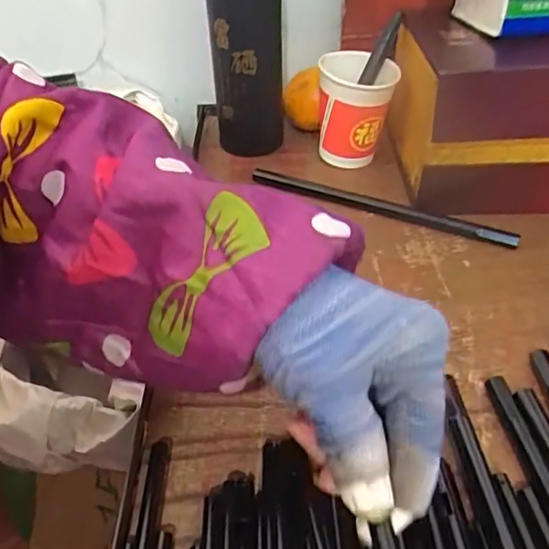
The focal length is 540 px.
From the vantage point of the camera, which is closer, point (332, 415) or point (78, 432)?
point (332, 415)

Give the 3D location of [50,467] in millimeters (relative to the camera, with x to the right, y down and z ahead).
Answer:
(-168, 145, 404)

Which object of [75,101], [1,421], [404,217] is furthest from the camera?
[404,217]

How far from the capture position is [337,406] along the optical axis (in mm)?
194

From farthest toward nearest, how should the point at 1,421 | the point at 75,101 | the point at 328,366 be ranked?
the point at 1,421 > the point at 75,101 > the point at 328,366

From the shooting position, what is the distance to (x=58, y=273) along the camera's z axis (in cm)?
24.0

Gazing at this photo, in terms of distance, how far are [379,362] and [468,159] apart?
27.4cm

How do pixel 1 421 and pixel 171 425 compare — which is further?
pixel 1 421

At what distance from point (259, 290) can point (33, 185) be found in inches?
5.01

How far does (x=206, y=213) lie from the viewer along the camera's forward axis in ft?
0.709

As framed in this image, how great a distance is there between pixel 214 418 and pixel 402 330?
15.3 cm

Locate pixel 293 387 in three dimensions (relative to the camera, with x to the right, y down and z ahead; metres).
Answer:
(0.007, 0.041, 0.194)

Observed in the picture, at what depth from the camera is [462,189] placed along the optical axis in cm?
45.1

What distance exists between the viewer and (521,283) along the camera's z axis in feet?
1.293

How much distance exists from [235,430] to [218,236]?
0.459 feet

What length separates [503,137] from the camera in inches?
15.85

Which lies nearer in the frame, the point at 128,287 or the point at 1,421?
the point at 128,287

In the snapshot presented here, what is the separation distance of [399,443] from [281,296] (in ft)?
0.237

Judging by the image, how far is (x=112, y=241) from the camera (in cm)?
22.6

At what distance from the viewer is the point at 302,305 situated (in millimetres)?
204

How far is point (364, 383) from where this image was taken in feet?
0.665

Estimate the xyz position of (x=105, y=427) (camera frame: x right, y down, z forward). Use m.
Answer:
(-0.124, 0.113, 0.396)
